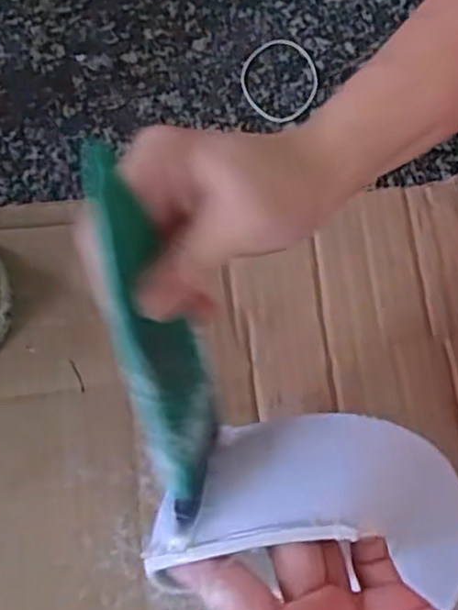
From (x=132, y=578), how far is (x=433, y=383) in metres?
0.190

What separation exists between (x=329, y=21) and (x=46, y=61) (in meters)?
0.186

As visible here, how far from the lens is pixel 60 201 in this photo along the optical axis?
43.1cm

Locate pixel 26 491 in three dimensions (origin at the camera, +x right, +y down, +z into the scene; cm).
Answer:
(-10.5, 9.5, 40.3)

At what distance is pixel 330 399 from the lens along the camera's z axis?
0.410m

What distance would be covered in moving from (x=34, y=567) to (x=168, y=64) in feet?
0.973

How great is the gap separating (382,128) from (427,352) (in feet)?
0.582

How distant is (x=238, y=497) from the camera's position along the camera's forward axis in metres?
0.276

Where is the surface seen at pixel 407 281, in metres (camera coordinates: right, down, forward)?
(0.106, -0.014, 0.420)

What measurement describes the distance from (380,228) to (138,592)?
0.768ft

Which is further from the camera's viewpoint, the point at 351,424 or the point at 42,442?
the point at 42,442

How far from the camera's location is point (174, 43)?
45.1 cm

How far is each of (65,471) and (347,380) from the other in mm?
159

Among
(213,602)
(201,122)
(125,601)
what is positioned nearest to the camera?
(213,602)

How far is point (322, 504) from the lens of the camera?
0.890 ft

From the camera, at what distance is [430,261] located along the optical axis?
41.9 cm

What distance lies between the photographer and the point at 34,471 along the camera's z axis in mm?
405

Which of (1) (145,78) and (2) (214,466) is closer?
(2) (214,466)

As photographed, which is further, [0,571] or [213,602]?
[0,571]

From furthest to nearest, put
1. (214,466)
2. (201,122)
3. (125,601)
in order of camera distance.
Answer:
1. (201,122)
2. (125,601)
3. (214,466)

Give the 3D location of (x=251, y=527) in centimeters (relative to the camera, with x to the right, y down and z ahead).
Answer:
(0.9, 7.8, 26.8)

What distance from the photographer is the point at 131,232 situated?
245 mm

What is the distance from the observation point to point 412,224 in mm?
420
